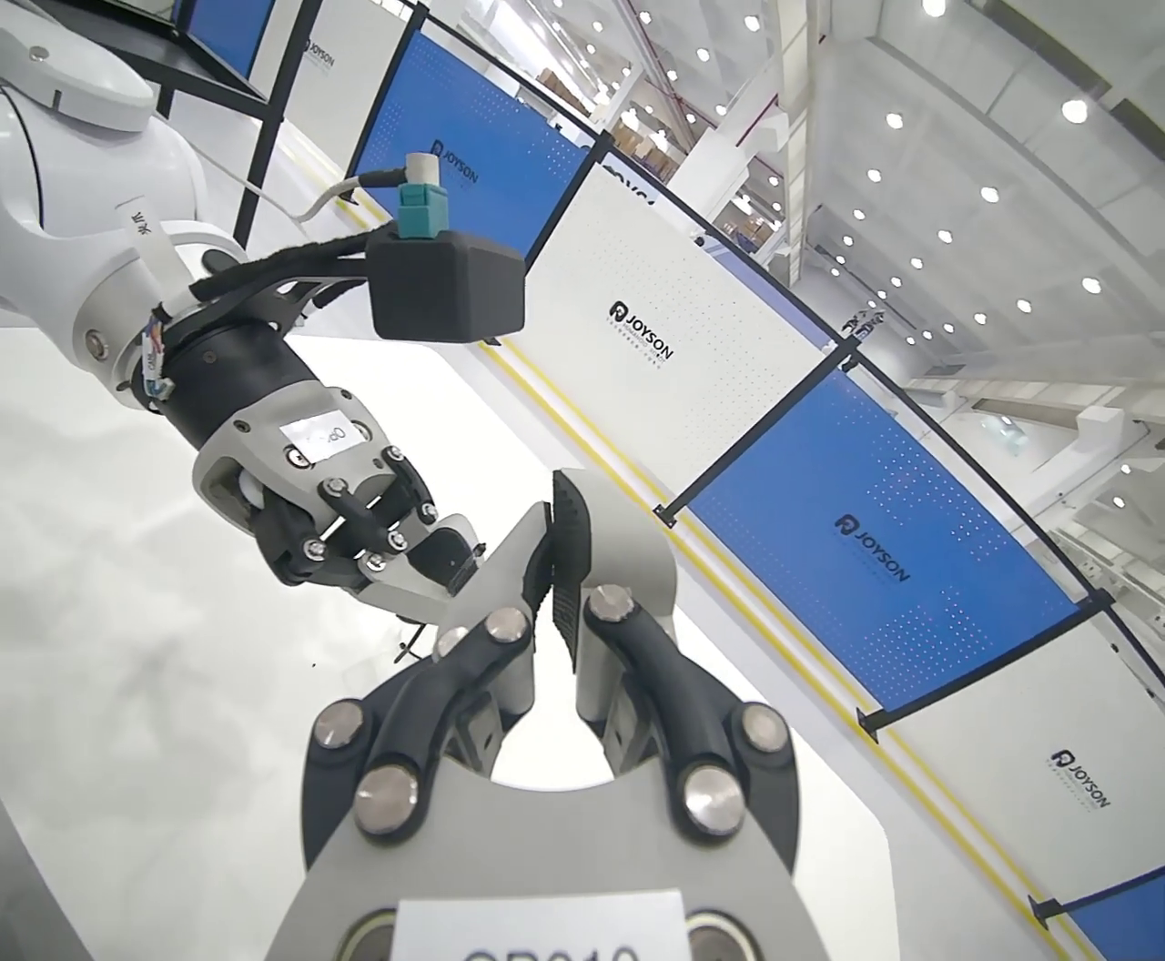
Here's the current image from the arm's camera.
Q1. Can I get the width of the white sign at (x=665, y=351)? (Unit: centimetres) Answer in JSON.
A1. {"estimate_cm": 86.5}

